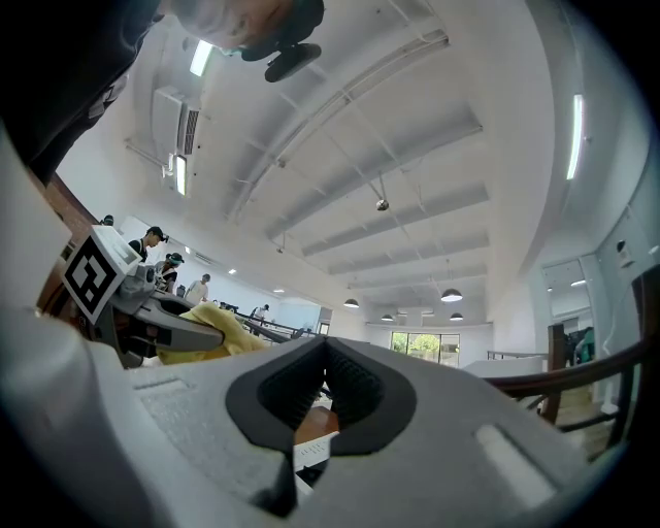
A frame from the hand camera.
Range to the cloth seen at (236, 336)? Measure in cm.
16.1 centimeters

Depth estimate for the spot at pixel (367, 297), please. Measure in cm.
626.8 centimeters

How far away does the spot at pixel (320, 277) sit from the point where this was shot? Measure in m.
5.757 meters

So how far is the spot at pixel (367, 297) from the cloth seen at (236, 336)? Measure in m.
6.528 meters

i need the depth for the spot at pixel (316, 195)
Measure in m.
3.170 meters

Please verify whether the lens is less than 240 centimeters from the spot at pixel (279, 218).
nope

